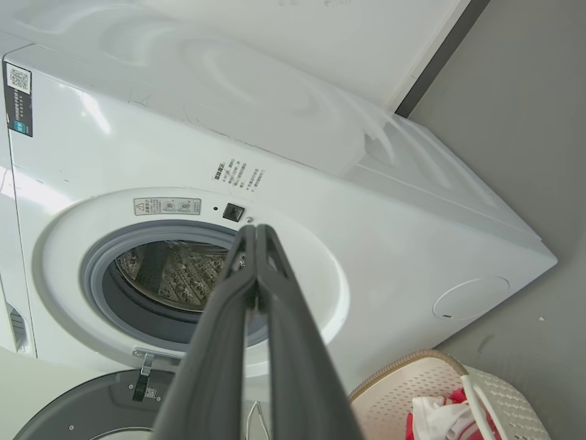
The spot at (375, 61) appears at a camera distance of 81 centimetres.
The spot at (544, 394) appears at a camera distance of 45 centimetres.
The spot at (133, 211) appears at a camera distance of 34 centimetres.
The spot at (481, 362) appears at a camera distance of 54 centimetres.
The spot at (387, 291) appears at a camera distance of 46 centimetres.
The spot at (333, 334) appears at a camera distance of 53 centimetres.
